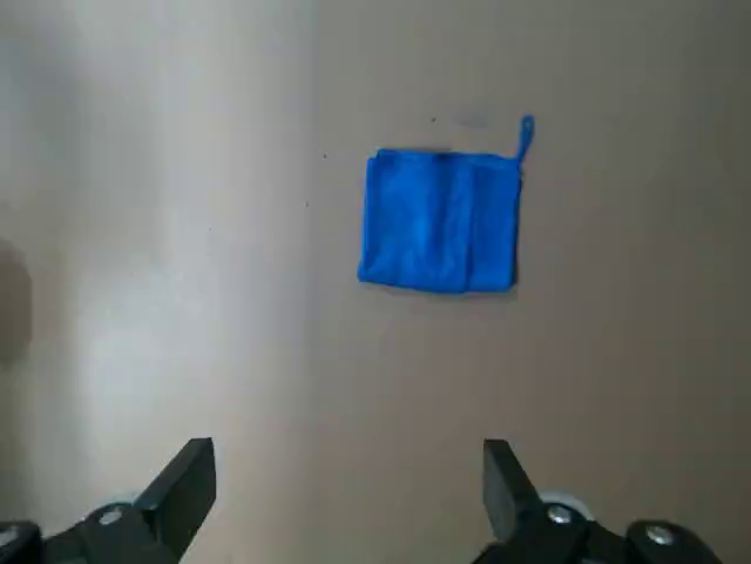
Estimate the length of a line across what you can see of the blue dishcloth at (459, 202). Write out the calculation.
Real size ≈ 16.8 cm
Endpoints: (365, 194), (518, 207)
Size in the image = √((518 - 365)² + (207 - 194)²) = 154 px
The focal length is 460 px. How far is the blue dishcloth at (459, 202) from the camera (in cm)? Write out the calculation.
Depth = focal length · real size / size in the image = 460 · 16.8 / 154 = 50.2 cm
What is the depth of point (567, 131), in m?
0.481
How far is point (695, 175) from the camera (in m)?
0.484
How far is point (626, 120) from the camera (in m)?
0.476
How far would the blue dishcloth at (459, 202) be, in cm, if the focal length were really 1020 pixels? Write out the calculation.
Depth = focal length · real size / size in the image = 1020 · 16.8 / 154 = 111.3 cm
